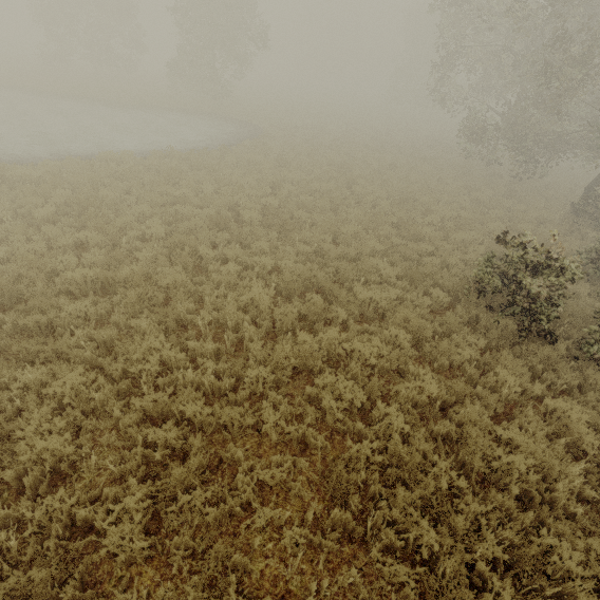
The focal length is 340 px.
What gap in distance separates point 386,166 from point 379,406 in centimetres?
1722

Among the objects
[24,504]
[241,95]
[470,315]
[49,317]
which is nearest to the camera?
[24,504]

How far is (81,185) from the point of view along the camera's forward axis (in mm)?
11627

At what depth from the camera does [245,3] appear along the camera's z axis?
2668 centimetres

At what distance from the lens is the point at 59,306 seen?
267 inches

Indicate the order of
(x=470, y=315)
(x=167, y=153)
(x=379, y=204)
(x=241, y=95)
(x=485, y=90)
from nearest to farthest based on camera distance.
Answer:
(x=470, y=315) < (x=379, y=204) < (x=167, y=153) < (x=485, y=90) < (x=241, y=95)

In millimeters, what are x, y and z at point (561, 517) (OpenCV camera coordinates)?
(3437, 2845, 4513)

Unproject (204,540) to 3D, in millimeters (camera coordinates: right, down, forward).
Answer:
(-1116, 2804, 4069)

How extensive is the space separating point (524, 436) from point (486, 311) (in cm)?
375

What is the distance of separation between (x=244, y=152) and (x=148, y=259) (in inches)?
478

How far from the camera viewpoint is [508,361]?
262 inches

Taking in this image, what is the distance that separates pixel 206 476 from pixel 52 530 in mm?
1636

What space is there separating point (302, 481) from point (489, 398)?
372 centimetres

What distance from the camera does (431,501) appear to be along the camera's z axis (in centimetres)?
494

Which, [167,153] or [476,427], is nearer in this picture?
[476,427]

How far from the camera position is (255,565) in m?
4.09

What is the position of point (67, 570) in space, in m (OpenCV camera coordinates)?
(-2.32, 2.70, 3.49)

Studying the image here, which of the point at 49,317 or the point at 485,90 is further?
the point at 485,90

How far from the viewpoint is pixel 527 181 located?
70.5 feet

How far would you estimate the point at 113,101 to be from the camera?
2703 centimetres

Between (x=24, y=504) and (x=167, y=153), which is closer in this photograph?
(x=24, y=504)
